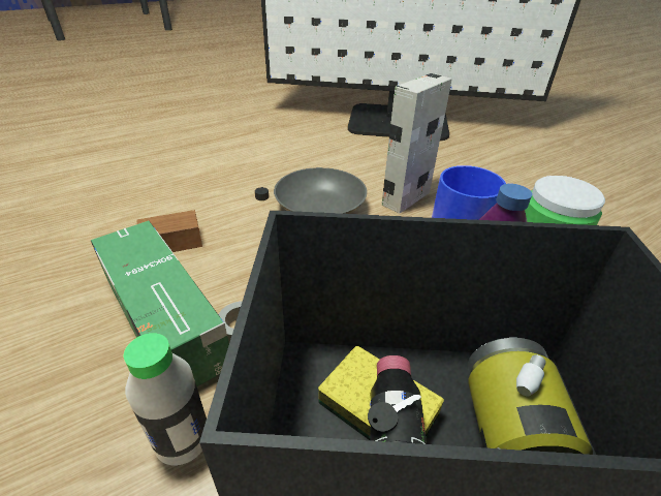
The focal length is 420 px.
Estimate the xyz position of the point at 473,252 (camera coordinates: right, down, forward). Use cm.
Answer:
(12.5, 0.4, 36.2)

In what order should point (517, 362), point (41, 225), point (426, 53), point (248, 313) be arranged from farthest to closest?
point (426, 53) > point (41, 225) > point (517, 362) > point (248, 313)

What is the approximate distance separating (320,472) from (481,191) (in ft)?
1.668

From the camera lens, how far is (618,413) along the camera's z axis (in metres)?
0.338

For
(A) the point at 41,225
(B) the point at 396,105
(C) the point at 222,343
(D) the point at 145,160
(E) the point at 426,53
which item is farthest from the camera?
(E) the point at 426,53

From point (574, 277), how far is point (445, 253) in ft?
0.397

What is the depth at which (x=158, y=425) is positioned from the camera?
311 millimetres

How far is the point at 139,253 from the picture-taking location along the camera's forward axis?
46.2 centimetres

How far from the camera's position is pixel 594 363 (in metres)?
0.373

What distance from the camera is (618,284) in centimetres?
34.6

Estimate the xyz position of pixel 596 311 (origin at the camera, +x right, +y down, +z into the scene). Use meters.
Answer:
(0.239, 0.057, 0.373)

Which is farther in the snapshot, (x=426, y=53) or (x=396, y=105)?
(x=426, y=53)

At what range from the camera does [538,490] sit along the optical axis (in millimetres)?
209

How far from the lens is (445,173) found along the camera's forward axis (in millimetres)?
597

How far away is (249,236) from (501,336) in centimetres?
36.0

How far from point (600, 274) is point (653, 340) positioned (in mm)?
79

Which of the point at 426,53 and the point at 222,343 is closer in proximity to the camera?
the point at 222,343

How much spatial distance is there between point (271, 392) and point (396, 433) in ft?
0.395

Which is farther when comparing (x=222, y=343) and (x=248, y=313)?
(x=222, y=343)

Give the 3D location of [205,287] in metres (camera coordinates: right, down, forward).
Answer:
(-0.157, 0.050, 0.519)

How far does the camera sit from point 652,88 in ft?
3.906

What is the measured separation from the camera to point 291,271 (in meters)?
0.387

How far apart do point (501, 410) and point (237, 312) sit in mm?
288
